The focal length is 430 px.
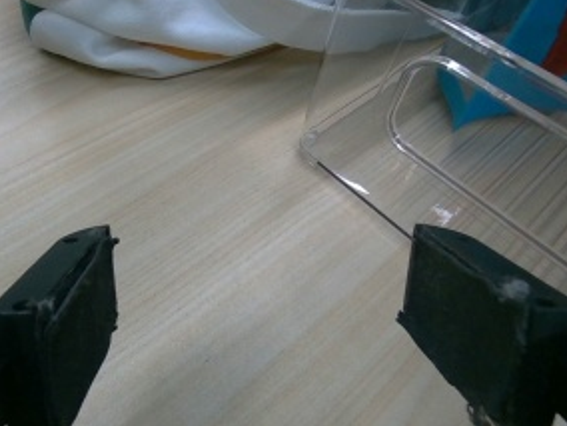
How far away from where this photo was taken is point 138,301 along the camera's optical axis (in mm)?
142

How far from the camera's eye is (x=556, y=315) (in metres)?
0.066

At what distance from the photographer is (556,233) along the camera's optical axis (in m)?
0.187

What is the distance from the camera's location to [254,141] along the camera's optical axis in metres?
0.192

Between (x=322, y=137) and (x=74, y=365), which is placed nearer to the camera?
(x=74, y=365)

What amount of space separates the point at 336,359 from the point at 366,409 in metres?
0.017

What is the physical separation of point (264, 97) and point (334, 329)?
0.379 ft

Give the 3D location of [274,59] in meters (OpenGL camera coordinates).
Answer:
(-0.005, 0.080, -0.227)

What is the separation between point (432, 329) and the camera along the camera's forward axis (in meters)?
0.087

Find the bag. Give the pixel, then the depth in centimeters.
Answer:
(144, 31), 18.4 centimeters

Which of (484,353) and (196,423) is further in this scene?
(196,423)

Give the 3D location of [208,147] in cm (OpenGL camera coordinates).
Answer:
(-3.3, 2.9, -18.6)

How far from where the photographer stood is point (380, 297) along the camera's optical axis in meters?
0.158

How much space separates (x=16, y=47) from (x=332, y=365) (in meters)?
0.209

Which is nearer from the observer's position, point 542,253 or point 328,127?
point 542,253

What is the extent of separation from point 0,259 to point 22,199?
0.087ft

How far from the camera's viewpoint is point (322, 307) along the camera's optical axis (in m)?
0.153

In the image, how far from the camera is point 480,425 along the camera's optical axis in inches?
5.40

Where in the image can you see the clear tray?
[364, 181]
